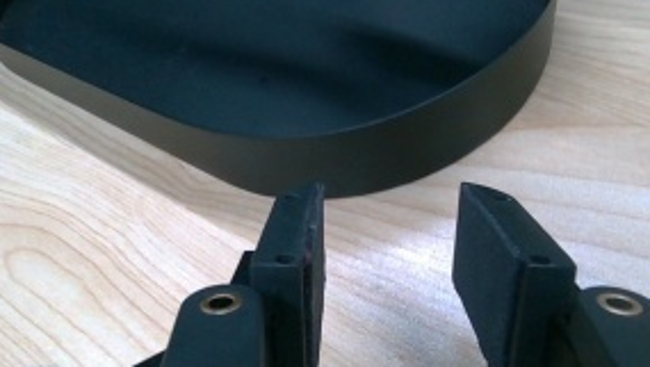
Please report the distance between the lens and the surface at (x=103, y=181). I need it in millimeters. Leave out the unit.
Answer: 187
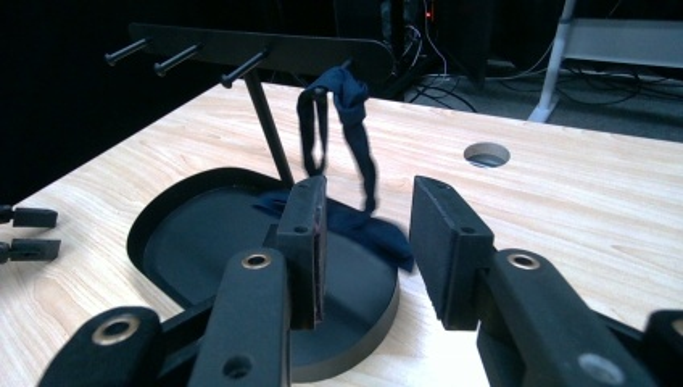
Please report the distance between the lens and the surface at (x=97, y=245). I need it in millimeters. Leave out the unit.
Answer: 400
